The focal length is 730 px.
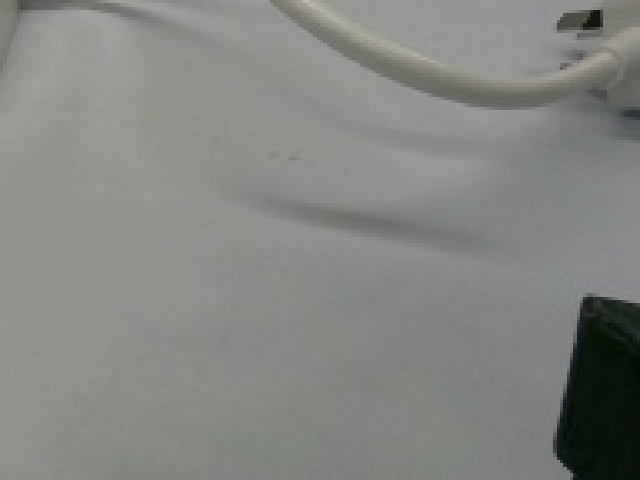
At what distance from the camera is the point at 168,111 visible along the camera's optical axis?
8.64 inches

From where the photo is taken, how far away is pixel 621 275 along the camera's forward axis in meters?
0.18

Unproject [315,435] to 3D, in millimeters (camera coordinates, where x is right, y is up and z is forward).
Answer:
(-1, -39, 146)

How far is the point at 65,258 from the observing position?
0.17 m

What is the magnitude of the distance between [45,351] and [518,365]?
0.335ft

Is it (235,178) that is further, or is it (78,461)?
(235,178)

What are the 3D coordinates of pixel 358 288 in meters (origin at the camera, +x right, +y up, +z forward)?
(0.008, -0.011, 0.173)

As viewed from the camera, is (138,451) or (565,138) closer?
(138,451)

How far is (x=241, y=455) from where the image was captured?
0.14 metres

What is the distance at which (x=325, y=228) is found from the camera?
186mm

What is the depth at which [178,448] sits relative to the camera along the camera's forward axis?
0.14 m

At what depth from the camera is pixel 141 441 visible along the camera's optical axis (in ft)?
0.47

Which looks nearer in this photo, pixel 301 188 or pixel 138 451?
pixel 138 451

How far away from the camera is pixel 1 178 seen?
0.645 ft

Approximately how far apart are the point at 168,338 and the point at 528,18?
0.17 metres

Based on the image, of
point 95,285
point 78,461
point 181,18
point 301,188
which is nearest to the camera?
point 78,461

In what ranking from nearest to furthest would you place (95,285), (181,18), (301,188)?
(95,285)
(301,188)
(181,18)

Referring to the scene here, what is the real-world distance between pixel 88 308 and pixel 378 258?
0.07m

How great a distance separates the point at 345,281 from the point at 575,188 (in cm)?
6.6

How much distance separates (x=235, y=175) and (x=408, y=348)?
70 mm

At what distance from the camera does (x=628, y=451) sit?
0.292 ft

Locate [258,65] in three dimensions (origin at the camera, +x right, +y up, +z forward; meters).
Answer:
(-0.021, 0.056, 0.238)

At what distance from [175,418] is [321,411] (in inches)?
1.18
